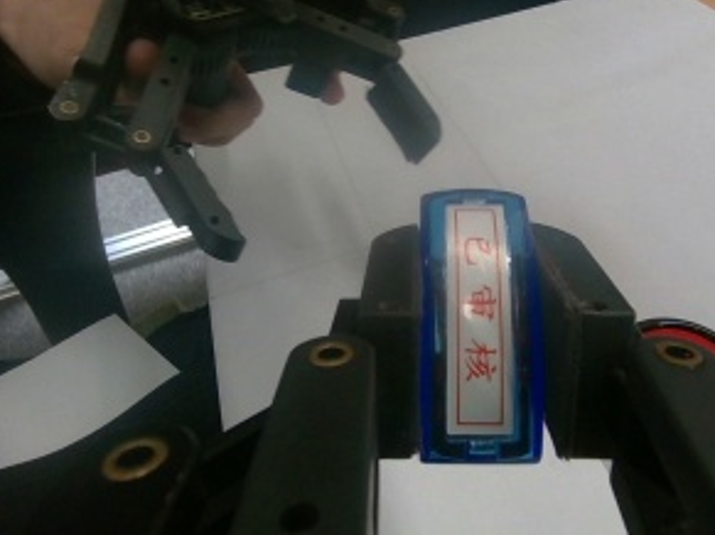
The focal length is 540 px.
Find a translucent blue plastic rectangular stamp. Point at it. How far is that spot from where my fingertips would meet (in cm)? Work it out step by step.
Where the fingertips would meet: pixel (466, 270), depth ≈ 11.2 cm
Translucent blue plastic rectangular stamp: pixel (480, 320), depth ≈ 8.7 cm
Ahead = object depth - fingertip depth = 8.7 - 11.2 = -2.5 cm
Right of the fingertips ≈ 0.0 cm
Down from the fingertips ≈ 0.7 cm
Distance = √(ahead² + right² + down²) = √((-2.5)² + 0.0² + 0.7²) = 2.6 cm
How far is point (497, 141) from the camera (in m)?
0.40
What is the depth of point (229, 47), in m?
0.21
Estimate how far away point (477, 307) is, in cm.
8.8
